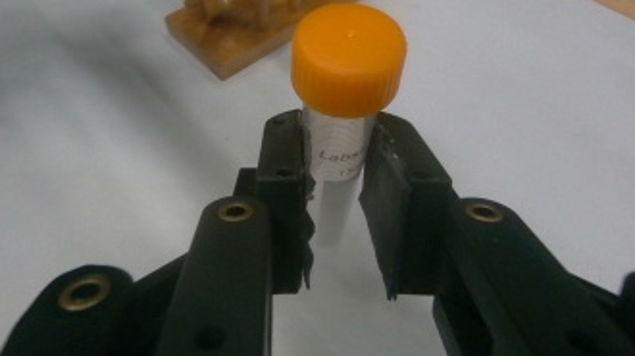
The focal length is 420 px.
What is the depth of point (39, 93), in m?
0.271
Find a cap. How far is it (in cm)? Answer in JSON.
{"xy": [349, 47], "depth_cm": 6.1}
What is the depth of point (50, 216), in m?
0.218
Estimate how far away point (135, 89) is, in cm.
27.5
